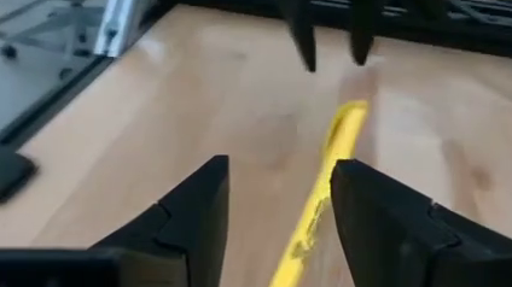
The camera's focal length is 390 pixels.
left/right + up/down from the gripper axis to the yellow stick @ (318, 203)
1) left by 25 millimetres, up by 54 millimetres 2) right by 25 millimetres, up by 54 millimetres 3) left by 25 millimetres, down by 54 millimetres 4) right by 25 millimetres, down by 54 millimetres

4)

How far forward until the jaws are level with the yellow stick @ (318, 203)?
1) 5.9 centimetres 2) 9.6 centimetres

1)

